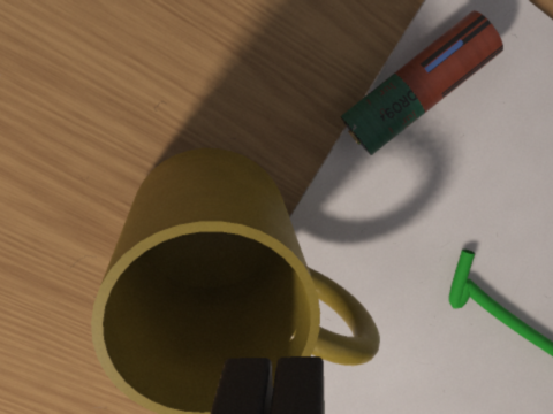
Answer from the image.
Relative to my fingertips, how far to the side is the mug at column 213, row 285?
A. 0.043m right
B. 0.043m left
Answer: B
Teleop check — nudging the hand 0.32m forward, would it still be short of the mug at column 213, row 285?
A. No
B. Yes
Answer: A
does the gripper need to shift left to line up with the spot at pixel column 181, row 216
A. Yes
B. No
Answer: A
Does the battery at column 423, row 82 sit on the left-hand side of the gripper in this picture?
A. No
B. Yes
Answer: A
